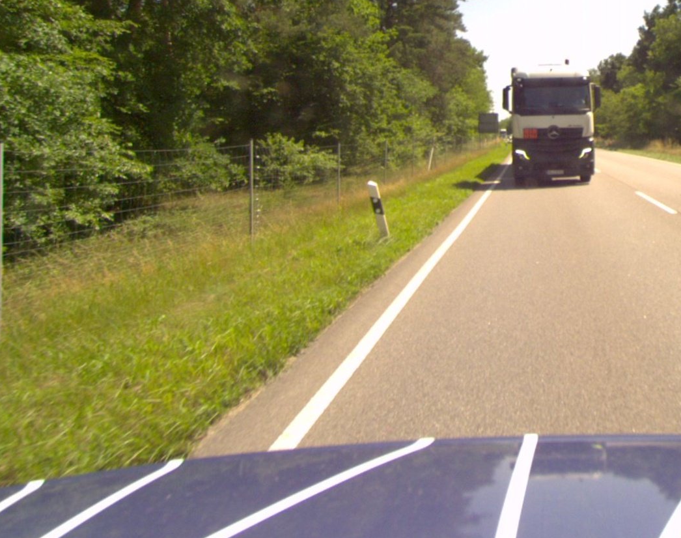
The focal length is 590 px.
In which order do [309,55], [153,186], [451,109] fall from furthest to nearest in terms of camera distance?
[451,109], [309,55], [153,186]

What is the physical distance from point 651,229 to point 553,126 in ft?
29.6

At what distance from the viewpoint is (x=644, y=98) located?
4951cm

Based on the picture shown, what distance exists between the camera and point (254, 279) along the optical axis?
8.20 metres

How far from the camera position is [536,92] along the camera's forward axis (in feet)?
57.9

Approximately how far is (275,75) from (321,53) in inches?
83.6

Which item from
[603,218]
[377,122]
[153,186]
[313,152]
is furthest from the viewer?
[377,122]

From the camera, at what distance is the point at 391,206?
45.1 feet

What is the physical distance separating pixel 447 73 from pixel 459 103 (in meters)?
6.69

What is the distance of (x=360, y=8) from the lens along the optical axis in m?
29.5

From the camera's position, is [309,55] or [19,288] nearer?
[19,288]

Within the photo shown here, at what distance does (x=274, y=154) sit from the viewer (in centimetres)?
2360

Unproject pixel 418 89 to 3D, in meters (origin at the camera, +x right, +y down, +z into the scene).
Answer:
(4.92, -11.57, 38.49)

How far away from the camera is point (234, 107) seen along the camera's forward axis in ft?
83.7

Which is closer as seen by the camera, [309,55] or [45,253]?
[45,253]

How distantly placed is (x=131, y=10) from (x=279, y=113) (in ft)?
25.6

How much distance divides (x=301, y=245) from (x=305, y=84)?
17.2 metres

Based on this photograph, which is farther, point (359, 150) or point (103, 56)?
point (359, 150)

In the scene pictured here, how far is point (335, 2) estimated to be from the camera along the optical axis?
26911 mm

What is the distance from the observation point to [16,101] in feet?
31.6

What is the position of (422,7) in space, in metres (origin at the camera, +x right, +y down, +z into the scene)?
(5.37, -18.12, 40.00)

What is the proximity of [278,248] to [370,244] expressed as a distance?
1338mm

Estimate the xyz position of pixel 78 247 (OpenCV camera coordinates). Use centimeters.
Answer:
(-471, -57, 1372)
